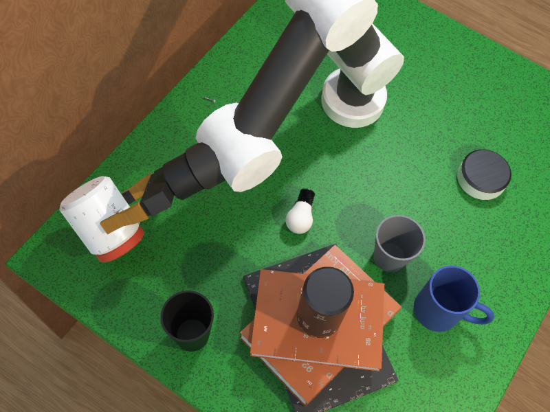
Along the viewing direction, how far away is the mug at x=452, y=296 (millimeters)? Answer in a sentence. I'd say 1035 millimetres.
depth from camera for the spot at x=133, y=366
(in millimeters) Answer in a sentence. It's about 1593 millimetres away.
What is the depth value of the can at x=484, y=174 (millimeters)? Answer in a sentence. It's roughly 1100 millimetres from the lens.
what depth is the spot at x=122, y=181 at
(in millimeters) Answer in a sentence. I'd estimate 1103 millimetres.
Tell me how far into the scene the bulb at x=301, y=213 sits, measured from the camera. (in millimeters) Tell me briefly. Around 1044 millimetres.
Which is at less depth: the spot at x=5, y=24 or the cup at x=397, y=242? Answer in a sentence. That would be the spot at x=5, y=24.
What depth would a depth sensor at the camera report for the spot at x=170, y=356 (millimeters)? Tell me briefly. Depth: 979 millimetres.
